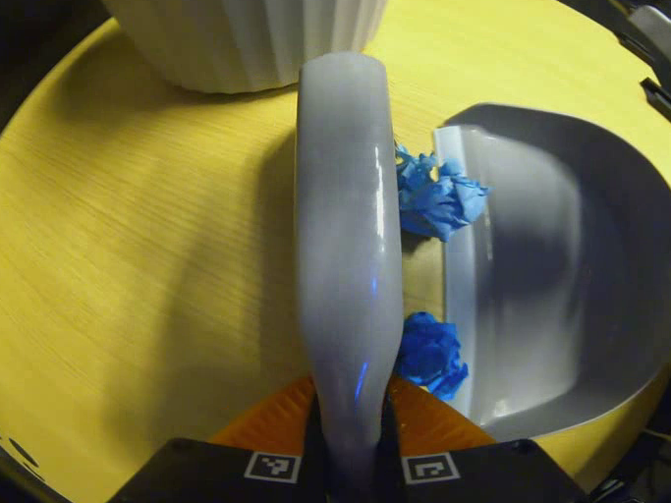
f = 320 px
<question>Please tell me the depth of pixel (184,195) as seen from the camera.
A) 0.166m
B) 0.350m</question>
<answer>A</answer>
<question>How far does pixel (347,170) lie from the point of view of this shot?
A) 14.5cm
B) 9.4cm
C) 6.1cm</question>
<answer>B</answer>
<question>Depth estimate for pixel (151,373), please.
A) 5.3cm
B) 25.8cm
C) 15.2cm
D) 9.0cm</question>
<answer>C</answer>
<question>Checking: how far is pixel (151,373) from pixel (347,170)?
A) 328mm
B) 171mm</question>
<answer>B</answer>
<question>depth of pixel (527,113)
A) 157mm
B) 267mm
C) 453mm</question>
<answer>A</answer>
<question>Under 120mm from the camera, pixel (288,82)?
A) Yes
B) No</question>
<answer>B</answer>
